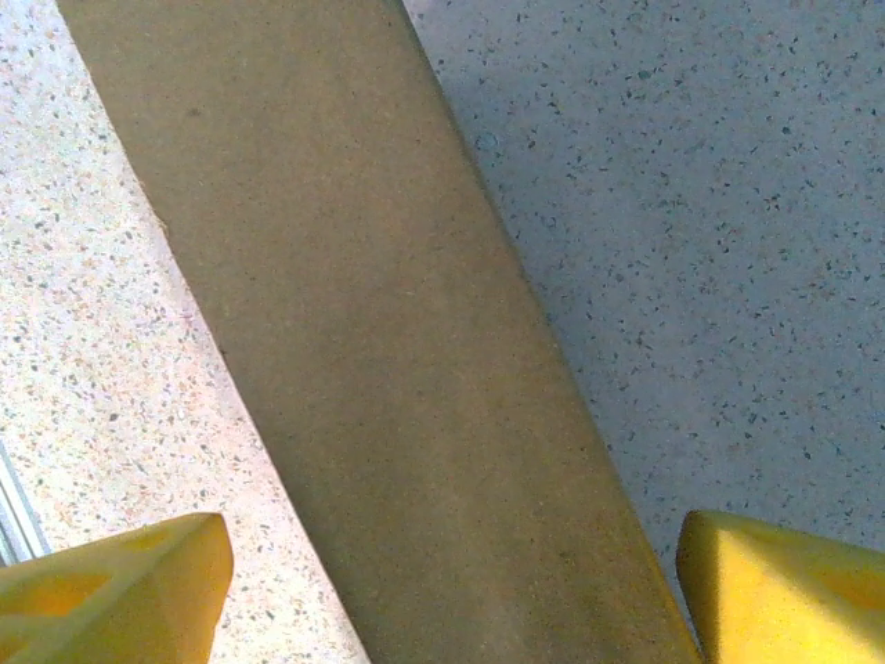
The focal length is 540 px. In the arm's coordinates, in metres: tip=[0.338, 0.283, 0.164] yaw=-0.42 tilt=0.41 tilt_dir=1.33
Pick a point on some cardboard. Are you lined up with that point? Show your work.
Cardboard: at (286, 130)
Going straight down, the gripper lands at: (452, 538)
Gap right in the picture ~ -0.024 m
Gap up in the picture ~ 0.067 m
Picture right, in the arm's axes = (cos(yaw), sin(yaw)) = (cos(-0.42), sin(-0.42)) = (0.913, -0.408)
Picture up, in the arm's axes = (-sin(yaw), cos(yaw)) = (0.408, 0.913)
Move = gap right * picture right + gap up * picture up = -0.024 * (0.913, -0.408) + 0.067 * (0.408, 0.913) = (0.005, 0.071) m
New position = tip + move = (0.338, 0.283) + (0.005, 0.071) = (0.343, 0.354) m
Length of the move = sqrt(0.005**2 + 0.071**2) = 0.071 m
Lined up (within 0.02 m)? 0.071 >= 0.02, so no
